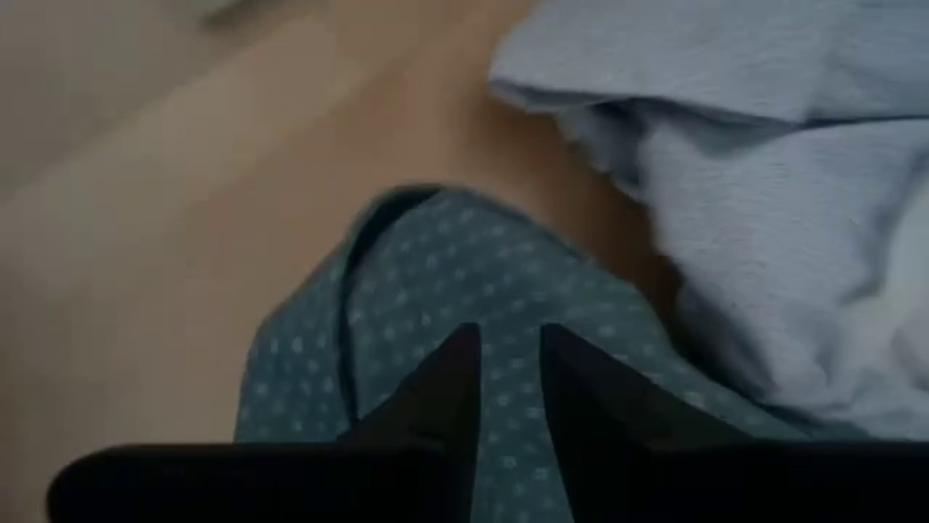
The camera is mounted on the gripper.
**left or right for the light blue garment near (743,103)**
right

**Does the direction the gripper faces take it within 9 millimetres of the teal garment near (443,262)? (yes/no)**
no

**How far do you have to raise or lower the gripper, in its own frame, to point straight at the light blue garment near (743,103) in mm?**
up: 53 millimetres

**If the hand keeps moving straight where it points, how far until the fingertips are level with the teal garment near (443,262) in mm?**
40 millimetres

